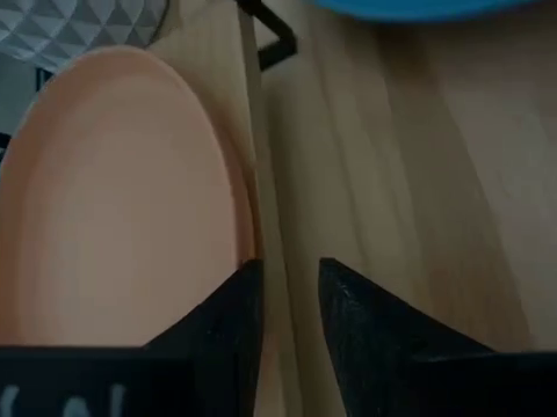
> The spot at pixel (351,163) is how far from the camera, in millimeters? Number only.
161
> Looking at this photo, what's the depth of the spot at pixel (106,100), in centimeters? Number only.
17.2
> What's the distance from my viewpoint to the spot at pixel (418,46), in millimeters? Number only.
152
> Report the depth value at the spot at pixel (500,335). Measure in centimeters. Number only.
12.6
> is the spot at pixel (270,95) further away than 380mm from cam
No.
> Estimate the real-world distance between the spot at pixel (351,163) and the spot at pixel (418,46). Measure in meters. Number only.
0.053
